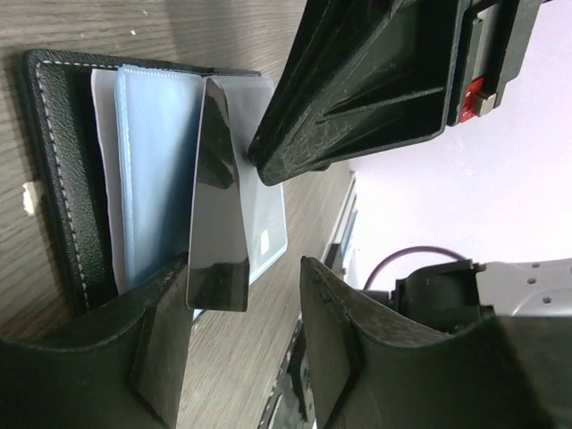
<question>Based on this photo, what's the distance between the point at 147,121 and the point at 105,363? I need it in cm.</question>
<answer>Going straight from the point at 147,121 to the point at 105,363 covers 8.1 centimetres.</answer>
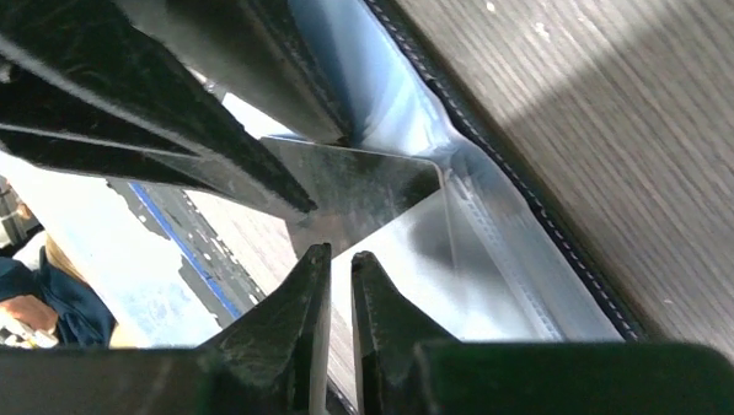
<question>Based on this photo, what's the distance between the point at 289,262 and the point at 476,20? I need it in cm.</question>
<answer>Going straight from the point at 289,262 to the point at 476,20 covers 16.6 centimetres.</answer>
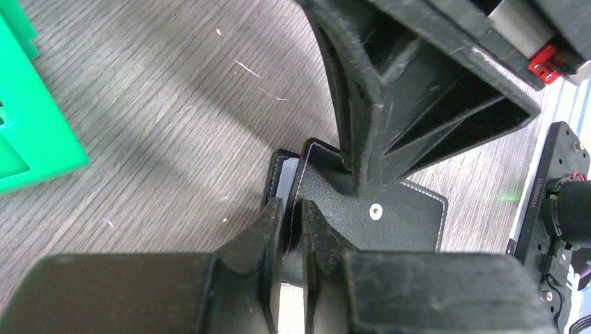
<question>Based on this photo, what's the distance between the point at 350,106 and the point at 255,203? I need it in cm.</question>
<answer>Going straight from the point at 350,106 to the point at 255,203 covers 8.4 centimetres.</answer>
